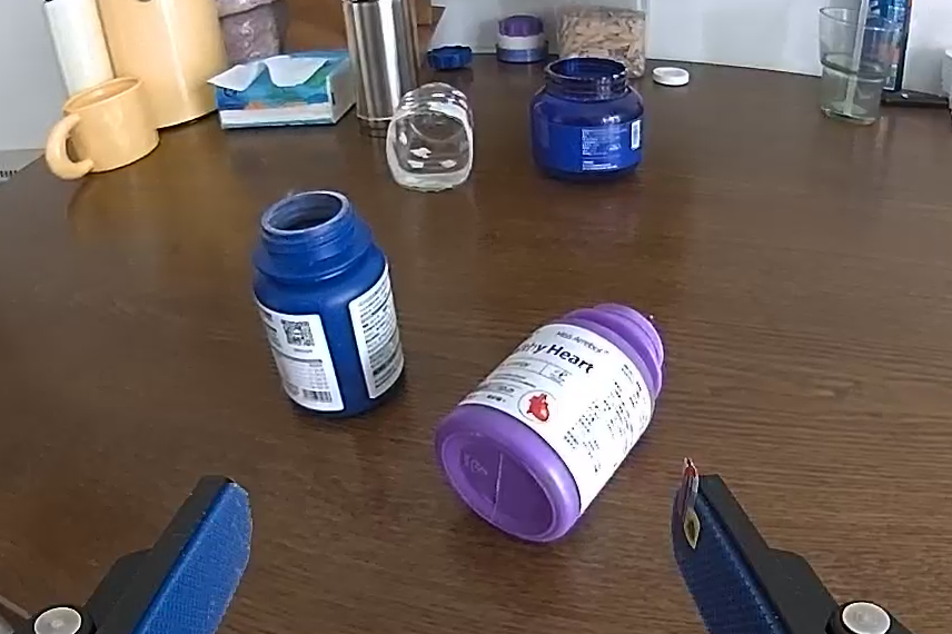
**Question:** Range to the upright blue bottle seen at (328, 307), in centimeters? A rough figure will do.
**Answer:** About 29 cm.

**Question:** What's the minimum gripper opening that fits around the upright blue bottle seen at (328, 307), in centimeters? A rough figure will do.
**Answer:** My estimate is 6 cm.

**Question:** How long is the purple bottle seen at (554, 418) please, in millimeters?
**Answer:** 108 mm, roughly.

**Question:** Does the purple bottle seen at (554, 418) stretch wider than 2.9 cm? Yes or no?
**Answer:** Yes.

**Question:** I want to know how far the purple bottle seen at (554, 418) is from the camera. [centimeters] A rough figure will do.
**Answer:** Approximately 23 cm.

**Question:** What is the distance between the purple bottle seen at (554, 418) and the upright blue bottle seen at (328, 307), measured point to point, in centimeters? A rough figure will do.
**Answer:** Estimated: 11 cm.

